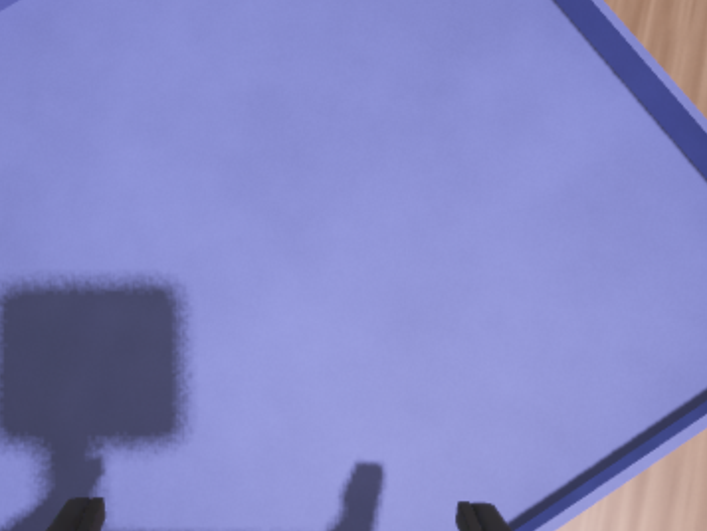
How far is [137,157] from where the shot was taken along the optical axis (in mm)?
196

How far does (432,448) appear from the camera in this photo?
0.177 metres

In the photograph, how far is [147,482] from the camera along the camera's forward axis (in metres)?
0.168

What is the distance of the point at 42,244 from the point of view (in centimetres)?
18.6

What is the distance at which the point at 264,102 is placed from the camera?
8.04 inches

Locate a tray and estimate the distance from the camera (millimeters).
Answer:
(264, 280), 188 millimeters

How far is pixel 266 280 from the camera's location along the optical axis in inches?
7.39

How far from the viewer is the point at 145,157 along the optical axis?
196 millimetres

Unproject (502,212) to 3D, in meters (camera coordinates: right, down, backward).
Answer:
(0.041, -0.014, -0.199)

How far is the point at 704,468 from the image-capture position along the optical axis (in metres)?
0.185

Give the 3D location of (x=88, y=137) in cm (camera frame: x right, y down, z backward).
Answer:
(-8.1, -3.9, -19.7)
